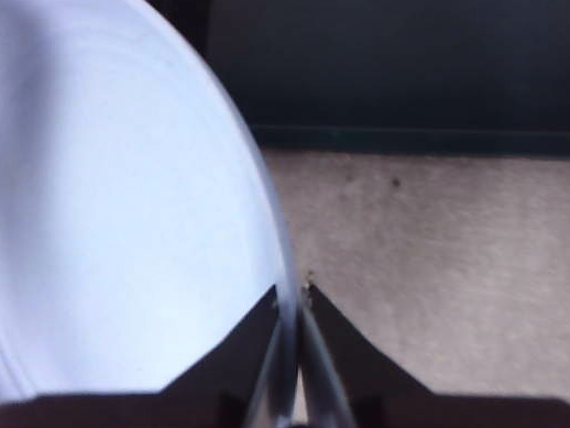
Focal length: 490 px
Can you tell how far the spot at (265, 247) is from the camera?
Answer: 0.14 meters
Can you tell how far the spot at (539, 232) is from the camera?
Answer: 0.22 meters
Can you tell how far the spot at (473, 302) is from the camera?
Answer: 0.23 meters
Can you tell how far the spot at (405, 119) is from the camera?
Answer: 0.24 meters
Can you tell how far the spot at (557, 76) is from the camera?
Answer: 0.21 meters
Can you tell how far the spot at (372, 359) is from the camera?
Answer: 0.09 meters
